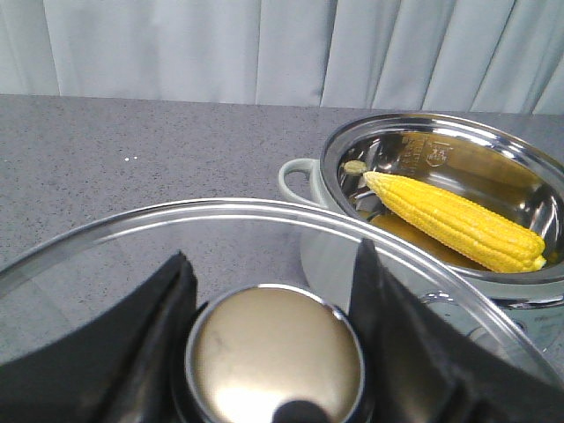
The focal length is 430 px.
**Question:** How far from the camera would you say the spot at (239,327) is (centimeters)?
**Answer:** 10cm

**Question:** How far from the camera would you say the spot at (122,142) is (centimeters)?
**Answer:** 62cm

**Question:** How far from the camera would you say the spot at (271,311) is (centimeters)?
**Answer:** 10cm

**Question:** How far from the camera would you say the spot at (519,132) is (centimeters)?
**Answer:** 75cm

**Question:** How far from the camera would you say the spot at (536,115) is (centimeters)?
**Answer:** 82cm

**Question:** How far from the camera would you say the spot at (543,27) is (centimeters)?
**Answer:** 72cm

